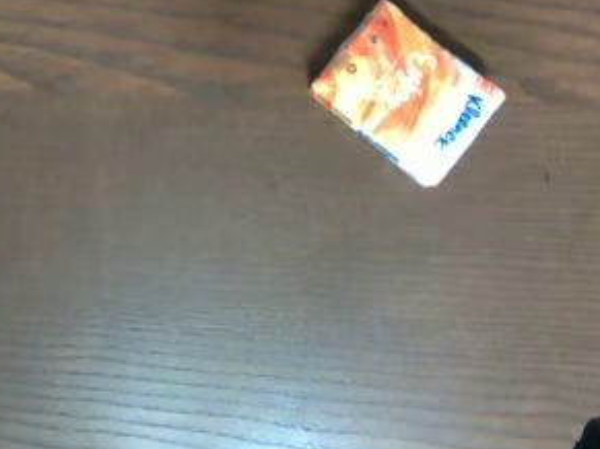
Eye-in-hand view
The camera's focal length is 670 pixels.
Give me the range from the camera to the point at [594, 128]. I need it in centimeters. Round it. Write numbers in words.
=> thirty-four centimetres
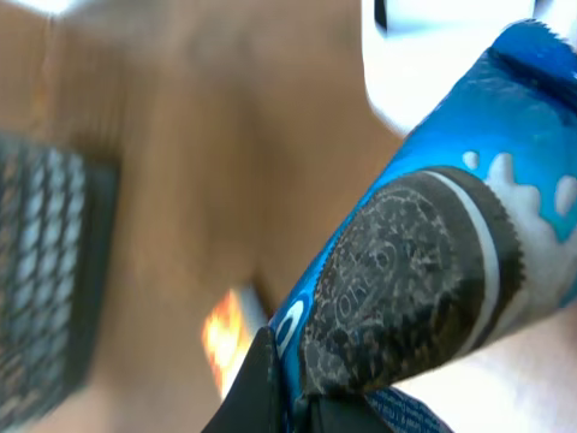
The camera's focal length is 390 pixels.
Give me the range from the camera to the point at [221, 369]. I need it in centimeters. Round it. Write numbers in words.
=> twenty-nine centimetres
